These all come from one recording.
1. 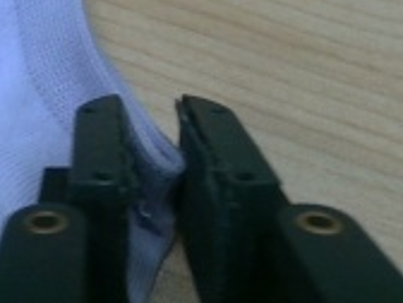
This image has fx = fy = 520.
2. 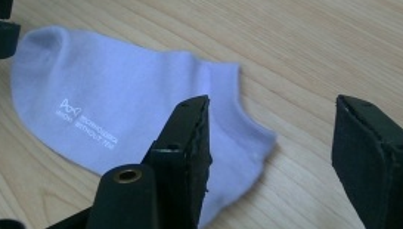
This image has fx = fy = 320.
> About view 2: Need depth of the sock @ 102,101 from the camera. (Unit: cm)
20.2 cm
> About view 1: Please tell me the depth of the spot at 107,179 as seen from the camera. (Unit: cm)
7.2 cm
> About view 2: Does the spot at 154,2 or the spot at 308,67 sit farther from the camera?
the spot at 154,2
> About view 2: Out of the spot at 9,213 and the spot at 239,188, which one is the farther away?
the spot at 9,213
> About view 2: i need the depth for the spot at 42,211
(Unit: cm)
18.4 cm
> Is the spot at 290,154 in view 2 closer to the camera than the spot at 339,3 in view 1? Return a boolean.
false
